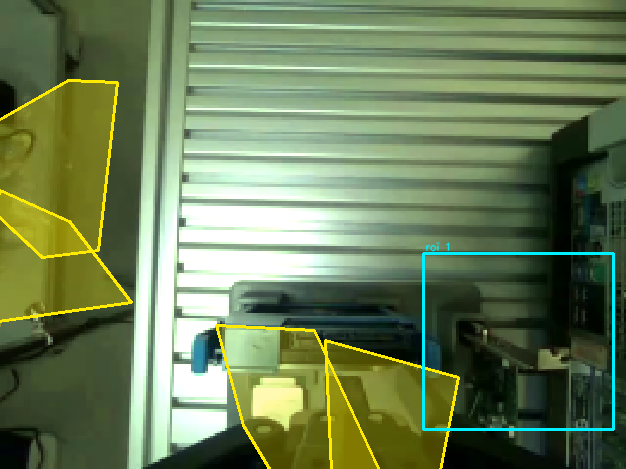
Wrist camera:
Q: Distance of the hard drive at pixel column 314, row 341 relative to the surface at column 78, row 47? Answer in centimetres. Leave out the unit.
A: 143.9
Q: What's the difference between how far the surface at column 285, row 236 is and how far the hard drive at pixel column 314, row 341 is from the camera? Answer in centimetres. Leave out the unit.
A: 15.9
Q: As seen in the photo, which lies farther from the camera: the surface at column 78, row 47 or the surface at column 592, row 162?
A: surface at column 78, row 47
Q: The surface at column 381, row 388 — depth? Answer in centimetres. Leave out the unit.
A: 32.9
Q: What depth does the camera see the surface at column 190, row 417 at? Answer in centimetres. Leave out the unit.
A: 33.7
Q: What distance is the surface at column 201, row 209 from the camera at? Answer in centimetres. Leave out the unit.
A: 34.5
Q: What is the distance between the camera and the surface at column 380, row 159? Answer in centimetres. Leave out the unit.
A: 34.5
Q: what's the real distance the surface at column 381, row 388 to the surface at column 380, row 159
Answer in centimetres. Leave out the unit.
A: 20.0
